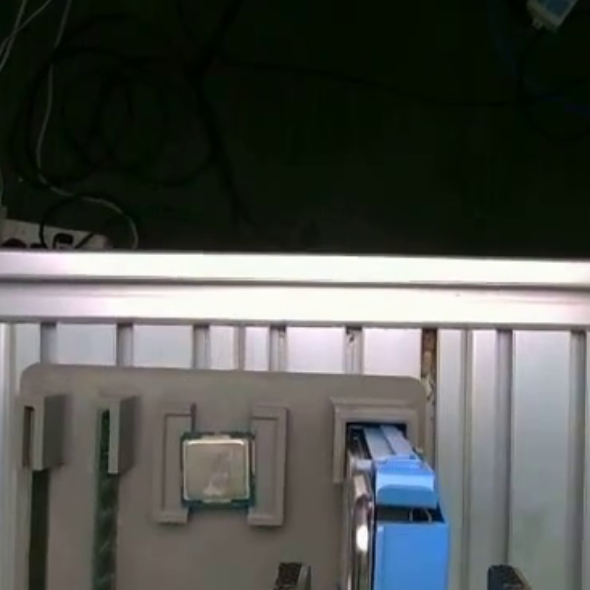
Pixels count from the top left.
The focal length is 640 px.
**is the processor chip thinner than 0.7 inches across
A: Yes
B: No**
B

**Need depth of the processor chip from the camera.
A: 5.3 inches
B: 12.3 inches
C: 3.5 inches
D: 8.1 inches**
B

